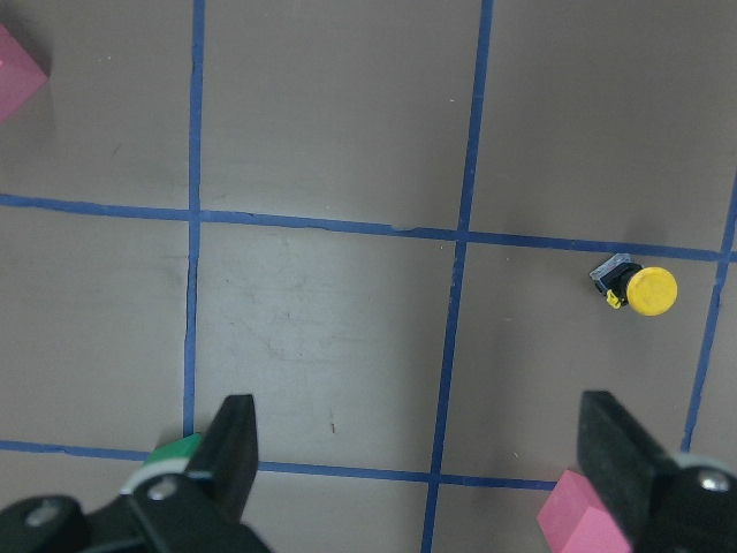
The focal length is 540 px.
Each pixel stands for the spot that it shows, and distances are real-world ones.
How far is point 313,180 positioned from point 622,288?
275mm

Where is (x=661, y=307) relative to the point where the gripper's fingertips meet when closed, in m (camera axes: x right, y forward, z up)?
(0.209, 0.258, 0.014)

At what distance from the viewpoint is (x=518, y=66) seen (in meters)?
0.455

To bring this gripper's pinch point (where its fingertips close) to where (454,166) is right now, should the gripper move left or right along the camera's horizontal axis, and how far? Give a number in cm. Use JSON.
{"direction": "right", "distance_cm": 5.5}

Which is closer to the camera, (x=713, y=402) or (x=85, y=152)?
(x=85, y=152)

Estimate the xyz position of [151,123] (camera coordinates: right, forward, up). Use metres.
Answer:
(-0.193, 0.460, 0.129)

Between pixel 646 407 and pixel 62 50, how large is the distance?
610mm

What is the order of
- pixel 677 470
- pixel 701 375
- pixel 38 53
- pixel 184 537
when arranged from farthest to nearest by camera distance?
pixel 701 375 > pixel 38 53 > pixel 677 470 > pixel 184 537

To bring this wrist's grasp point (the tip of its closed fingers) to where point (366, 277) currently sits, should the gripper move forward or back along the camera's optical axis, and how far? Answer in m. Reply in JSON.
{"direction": "forward", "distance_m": 0.325}

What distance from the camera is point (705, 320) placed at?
49.7cm

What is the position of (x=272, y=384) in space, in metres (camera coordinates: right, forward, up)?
(-0.098, 0.500, -0.102)

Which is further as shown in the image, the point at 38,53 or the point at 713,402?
the point at 713,402

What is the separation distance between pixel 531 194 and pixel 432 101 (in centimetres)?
11.8

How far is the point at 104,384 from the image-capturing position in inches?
19.56

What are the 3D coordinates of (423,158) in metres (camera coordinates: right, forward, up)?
(0.039, 0.467, 0.101)

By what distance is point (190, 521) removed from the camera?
0.089m

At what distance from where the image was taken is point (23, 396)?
0.497m

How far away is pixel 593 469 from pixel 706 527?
0.049 m

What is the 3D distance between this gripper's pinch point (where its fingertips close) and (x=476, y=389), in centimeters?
36.1

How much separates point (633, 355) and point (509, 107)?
25.5 cm

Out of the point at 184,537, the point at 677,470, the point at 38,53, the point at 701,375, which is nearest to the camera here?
the point at 184,537

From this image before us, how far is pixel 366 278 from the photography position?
48.4 cm

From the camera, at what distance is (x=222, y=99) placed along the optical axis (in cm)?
45.7

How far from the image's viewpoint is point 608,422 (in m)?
0.125

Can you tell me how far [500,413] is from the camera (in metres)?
0.508

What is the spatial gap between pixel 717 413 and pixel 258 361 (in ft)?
1.438
